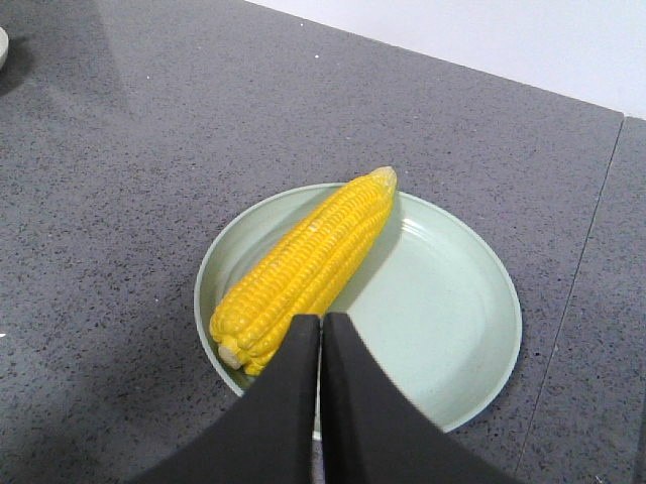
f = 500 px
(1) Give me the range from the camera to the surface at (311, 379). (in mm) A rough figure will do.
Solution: 87 millimeters
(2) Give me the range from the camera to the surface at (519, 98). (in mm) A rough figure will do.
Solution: 550 millimeters
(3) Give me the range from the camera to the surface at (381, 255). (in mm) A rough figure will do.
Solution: 362 millimeters
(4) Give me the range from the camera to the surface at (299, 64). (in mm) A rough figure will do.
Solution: 582 millimeters
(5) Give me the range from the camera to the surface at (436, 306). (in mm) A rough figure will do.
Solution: 335 millimeters
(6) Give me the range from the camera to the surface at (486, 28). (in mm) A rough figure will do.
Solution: 552 millimeters
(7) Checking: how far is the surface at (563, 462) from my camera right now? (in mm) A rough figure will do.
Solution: 275 millimeters
